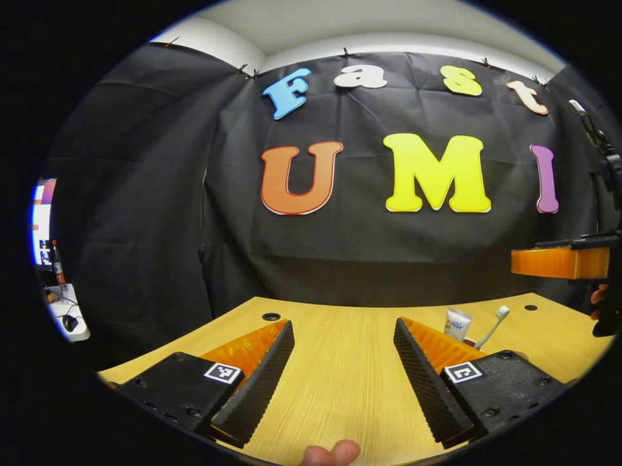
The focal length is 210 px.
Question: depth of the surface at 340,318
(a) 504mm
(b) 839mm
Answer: (a)

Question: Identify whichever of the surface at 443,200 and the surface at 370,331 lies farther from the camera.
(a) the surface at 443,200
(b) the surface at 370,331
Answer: (a)

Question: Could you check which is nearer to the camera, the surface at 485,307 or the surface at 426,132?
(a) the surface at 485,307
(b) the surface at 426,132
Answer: (a)

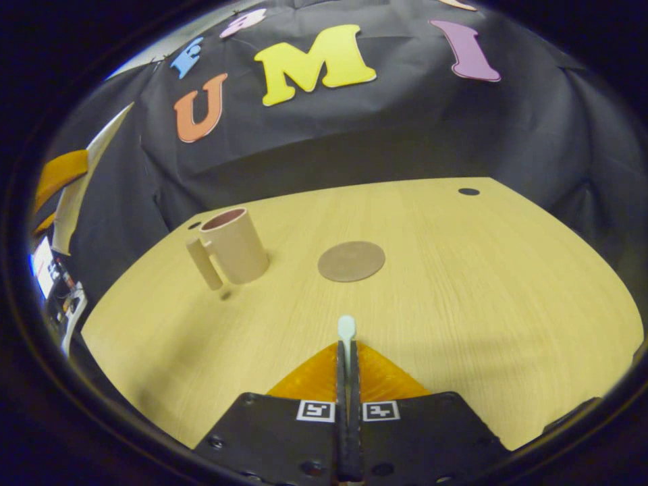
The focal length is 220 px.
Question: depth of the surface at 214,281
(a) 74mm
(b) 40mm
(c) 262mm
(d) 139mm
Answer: (c)

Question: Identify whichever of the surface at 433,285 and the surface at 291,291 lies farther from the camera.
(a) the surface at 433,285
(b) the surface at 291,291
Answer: (b)

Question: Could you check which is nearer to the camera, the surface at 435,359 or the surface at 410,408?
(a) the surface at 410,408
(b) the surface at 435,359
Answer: (a)

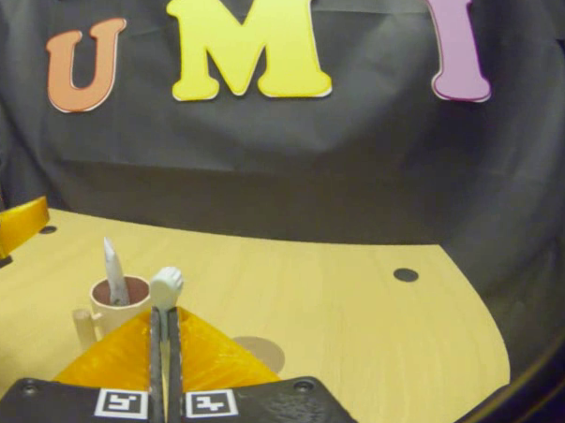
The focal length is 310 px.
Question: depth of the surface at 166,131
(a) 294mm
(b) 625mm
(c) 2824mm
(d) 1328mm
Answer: (b)

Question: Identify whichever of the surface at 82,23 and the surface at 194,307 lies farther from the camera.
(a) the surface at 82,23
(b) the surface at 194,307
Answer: (a)

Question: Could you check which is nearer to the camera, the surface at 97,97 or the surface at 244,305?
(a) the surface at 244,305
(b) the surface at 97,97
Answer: (a)

